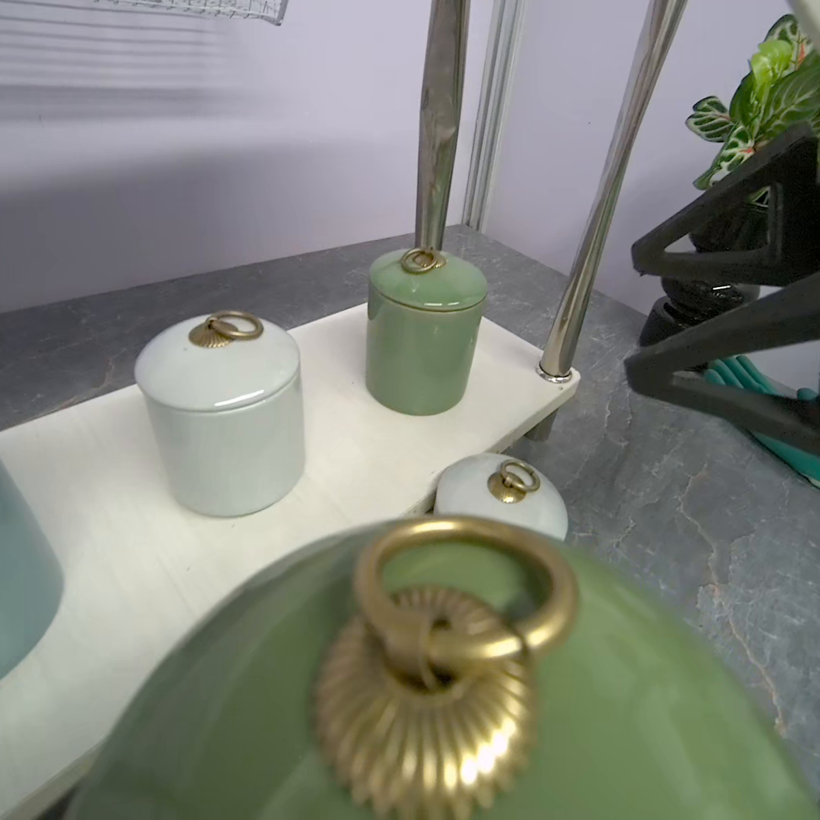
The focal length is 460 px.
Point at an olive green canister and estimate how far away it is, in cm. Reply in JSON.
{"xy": [424, 309], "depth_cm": 28.2}
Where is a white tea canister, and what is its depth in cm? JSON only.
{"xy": [219, 383], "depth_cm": 20.8}
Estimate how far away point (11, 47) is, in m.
0.419
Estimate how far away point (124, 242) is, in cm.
54.9
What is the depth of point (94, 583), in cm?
21.4
